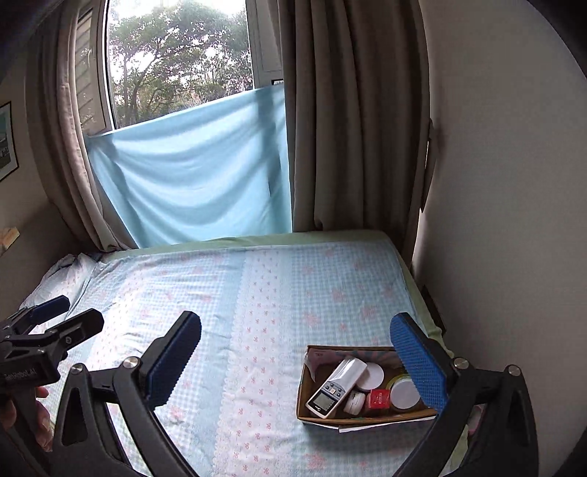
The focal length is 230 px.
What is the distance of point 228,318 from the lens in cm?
66.3

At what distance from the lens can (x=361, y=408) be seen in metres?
0.376

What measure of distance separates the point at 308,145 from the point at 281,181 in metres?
0.327

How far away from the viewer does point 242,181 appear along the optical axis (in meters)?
1.055

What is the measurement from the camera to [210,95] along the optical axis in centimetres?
80.5

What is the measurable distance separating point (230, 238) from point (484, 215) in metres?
0.981

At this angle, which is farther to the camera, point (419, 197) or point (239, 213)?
point (239, 213)

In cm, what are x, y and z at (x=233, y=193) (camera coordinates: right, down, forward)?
(-30.6, -29.4, 109.4)

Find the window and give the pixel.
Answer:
[176, 62]

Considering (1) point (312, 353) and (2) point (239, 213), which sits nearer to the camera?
(1) point (312, 353)

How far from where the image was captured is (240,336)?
61.1cm

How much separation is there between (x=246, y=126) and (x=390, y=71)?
656mm

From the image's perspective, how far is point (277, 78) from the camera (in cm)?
75.8

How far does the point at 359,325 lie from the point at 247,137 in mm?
894

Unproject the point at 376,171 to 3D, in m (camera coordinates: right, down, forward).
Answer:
(0.339, -0.326, 0.828)

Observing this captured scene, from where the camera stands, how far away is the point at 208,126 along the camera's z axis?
0.875 metres

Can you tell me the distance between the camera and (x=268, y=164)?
1.008m

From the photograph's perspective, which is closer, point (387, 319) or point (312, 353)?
point (312, 353)
